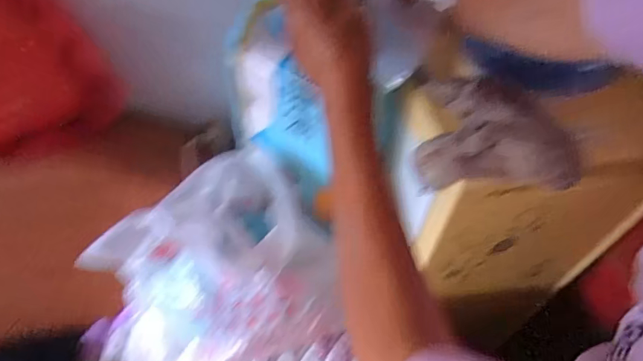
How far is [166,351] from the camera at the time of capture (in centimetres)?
62.3

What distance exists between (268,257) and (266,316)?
73 mm

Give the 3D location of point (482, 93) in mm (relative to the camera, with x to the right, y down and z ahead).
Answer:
(167, -90, 473)

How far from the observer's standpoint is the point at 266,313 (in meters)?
0.552

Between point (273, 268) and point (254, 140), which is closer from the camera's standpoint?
point (273, 268)

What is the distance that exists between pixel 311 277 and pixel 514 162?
0.276 metres

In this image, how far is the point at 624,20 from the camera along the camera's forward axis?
0.261 m

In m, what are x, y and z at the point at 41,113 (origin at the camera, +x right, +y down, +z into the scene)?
(-0.354, -0.084, 0.565)

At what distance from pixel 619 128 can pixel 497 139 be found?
0.501ft

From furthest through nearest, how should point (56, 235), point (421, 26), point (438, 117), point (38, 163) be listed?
point (56, 235)
point (38, 163)
point (438, 117)
point (421, 26)

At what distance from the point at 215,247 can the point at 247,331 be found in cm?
11.6

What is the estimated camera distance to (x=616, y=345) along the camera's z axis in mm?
238

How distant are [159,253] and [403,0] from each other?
38.9 cm

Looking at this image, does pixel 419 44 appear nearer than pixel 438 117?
Yes

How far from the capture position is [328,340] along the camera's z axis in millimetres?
614

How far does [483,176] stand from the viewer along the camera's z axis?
459mm

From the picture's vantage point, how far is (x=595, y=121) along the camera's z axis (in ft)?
1.618

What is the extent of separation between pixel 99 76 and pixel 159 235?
0.768 ft

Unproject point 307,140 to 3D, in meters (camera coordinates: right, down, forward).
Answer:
(-0.018, -0.049, 0.561)

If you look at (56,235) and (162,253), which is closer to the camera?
(162,253)

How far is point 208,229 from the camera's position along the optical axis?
53.2 centimetres

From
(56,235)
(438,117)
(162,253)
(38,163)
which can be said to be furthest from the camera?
(56,235)

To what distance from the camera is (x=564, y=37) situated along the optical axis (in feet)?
1.094
